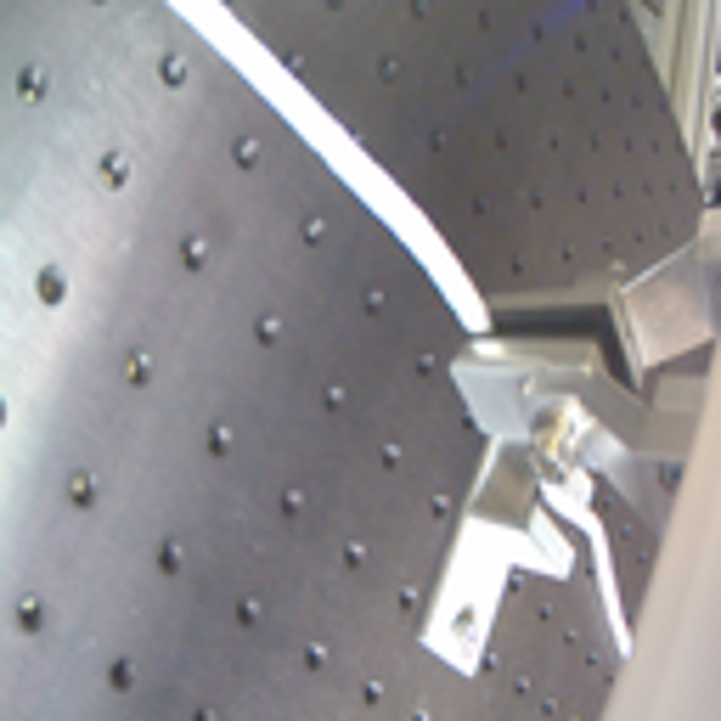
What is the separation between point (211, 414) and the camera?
0.141 metres

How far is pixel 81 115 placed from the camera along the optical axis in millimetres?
121

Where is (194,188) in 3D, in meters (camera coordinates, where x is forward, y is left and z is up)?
(0.138, 0.039, 0.031)

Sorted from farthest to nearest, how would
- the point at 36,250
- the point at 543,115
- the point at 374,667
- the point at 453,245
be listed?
the point at 543,115
the point at 453,245
the point at 374,667
the point at 36,250

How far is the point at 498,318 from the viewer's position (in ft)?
0.451

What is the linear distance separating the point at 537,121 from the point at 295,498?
0.148 metres

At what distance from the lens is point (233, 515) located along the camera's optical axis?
14.4 centimetres

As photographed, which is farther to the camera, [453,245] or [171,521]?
[453,245]

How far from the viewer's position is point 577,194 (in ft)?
0.791

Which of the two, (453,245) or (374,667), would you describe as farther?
(453,245)

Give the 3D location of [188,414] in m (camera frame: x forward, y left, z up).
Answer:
(0.137, 0.040, -0.010)

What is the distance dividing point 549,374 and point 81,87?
11.3 cm

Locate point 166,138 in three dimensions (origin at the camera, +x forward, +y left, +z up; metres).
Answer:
(0.134, 0.045, 0.040)

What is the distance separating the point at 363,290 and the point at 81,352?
7.9cm

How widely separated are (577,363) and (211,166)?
92 mm

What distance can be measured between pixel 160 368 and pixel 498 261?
0.403ft

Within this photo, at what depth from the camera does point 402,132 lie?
17.8 centimetres

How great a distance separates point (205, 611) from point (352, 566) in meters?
0.046

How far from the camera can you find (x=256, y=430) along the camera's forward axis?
14.8cm

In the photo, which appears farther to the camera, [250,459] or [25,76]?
[250,459]

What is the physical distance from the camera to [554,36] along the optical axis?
0.232 meters

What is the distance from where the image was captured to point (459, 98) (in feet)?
0.635

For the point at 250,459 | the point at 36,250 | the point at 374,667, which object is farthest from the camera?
the point at 374,667
